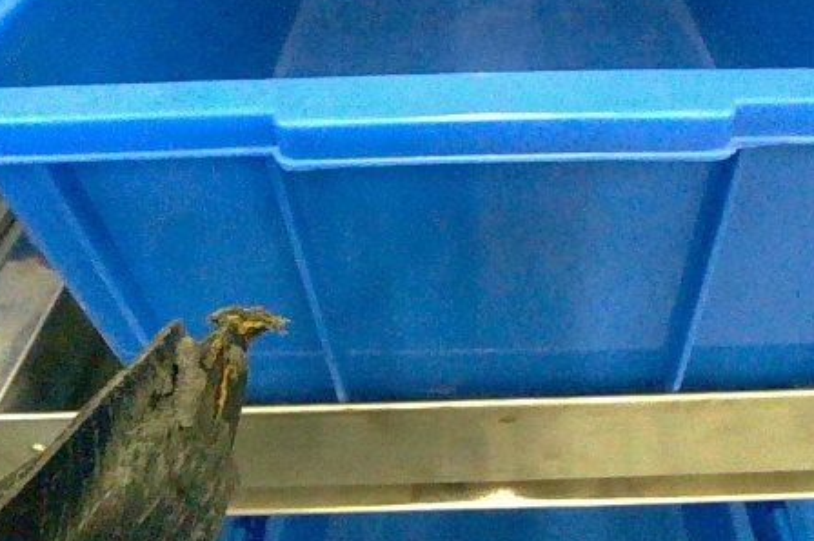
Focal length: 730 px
Query: Looking at this frame, how far are the fingertips from the blue bin @ (669, 144)?
a: 9.8 cm b: 4.5 cm
Result: a
